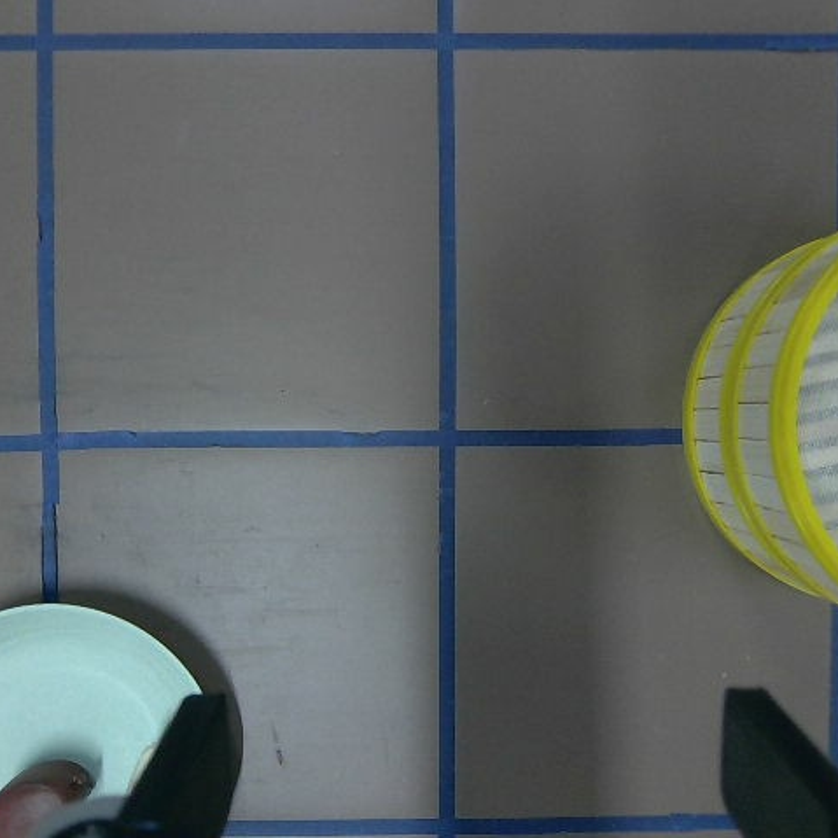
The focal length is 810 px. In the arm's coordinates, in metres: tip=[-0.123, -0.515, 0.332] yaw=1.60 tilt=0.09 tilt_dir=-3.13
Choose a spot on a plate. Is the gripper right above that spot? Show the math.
Plate: pixel (0, 698)
Where the gripper would land: (427, 509)
Error right in the image: about -0.259 m
Error up in the image: about -0.111 m
Image right, in the arm's axes = (cos(yaw), sin(yaw)) = (cos(1.60), sin(1.60)) = (-0.029, 1.000)
Image up, in the arm's axes = (-sin(yaw), cos(yaw)) = (-1.000, -0.029)
Move = error right * image right + error up * image up = -0.259 * (-0.029, 1.000) + (-0.111) * (-1.000, -0.029) = (0.119, -0.256) m
Target = tip + move = (-0.123, -0.515) + (0.119, -0.256) = (-0.004, -0.771) m
Distance to move = sqrt(0.119^2 + (-0.256)^2) = 0.282 m
Lined up (within 0.02 m)? 0.282 >= 0.02, so no
